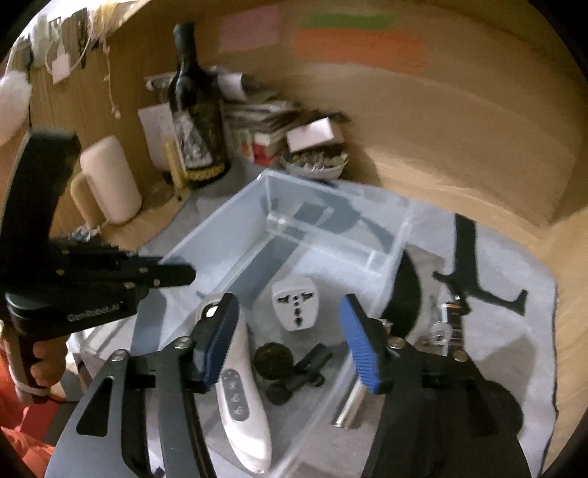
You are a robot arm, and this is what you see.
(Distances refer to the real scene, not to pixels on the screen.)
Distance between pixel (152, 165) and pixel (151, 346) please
38.6 cm

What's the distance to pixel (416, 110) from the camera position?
26.2 cm

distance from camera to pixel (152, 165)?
40.5 cm

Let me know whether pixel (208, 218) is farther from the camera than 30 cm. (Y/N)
N

